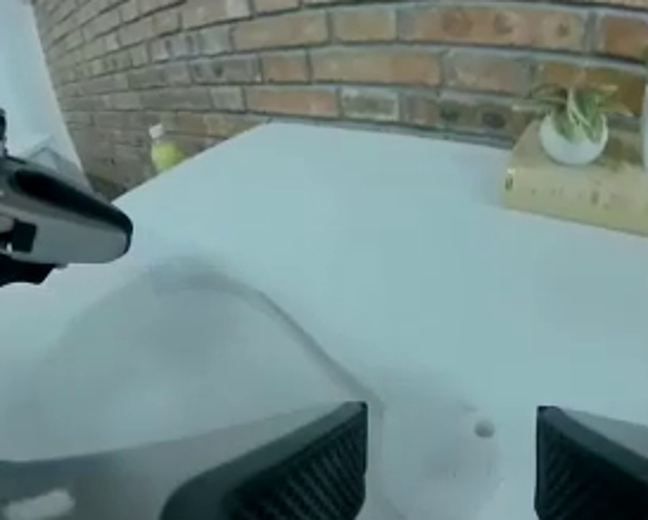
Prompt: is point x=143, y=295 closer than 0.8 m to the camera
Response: Yes

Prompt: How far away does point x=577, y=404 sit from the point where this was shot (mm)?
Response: 150 mm

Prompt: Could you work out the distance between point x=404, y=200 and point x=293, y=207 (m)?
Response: 0.118 m

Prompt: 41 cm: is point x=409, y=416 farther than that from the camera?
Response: No

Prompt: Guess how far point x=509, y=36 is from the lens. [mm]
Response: 330 mm

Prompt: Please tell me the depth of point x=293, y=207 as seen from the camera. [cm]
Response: 38.8 cm

